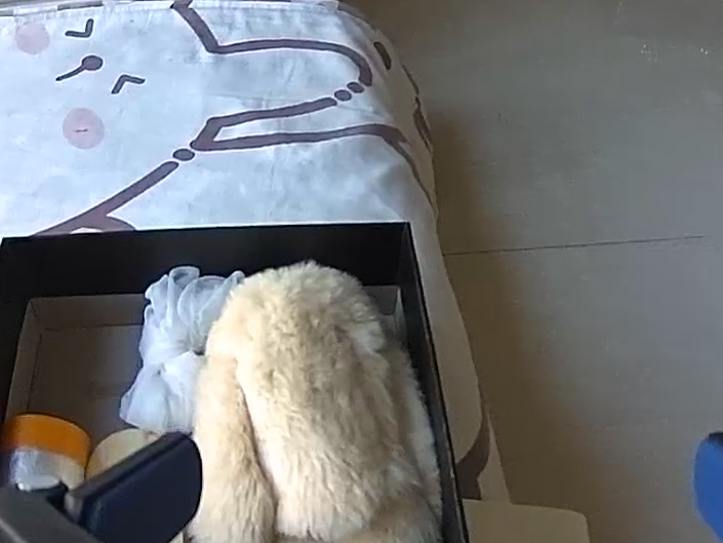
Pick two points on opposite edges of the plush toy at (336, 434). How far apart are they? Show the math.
Actual span ~ 9.7 cm
Opposite edges: (193, 434), (431, 434)
Apparent span = 431 - 193 = 238 px
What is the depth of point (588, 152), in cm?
81.1
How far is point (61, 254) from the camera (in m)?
0.333
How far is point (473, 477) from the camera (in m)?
0.375
